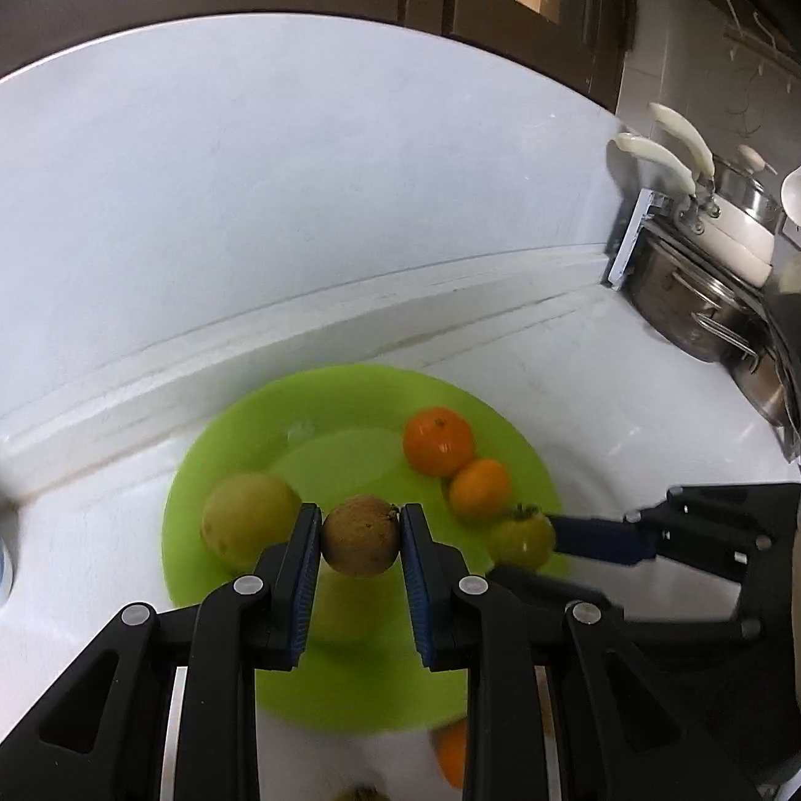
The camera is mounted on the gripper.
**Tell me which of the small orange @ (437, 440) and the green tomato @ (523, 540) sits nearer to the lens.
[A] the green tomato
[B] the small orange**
[A]

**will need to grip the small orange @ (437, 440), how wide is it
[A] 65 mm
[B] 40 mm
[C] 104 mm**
[B]

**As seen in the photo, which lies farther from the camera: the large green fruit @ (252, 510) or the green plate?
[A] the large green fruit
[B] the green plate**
[B]

